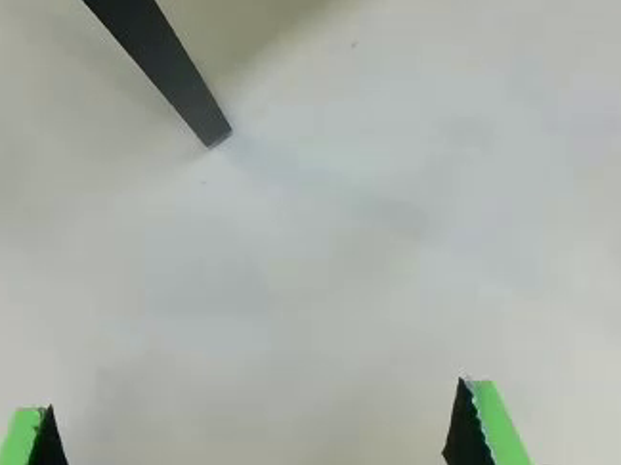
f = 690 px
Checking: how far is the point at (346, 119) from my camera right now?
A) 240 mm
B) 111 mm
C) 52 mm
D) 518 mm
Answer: A
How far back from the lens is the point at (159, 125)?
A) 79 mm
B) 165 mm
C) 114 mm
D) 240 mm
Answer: D
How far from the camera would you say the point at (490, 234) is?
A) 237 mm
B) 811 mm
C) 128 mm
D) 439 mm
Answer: A
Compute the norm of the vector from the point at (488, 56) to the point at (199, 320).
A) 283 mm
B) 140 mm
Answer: B
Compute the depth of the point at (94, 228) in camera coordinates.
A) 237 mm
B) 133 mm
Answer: A
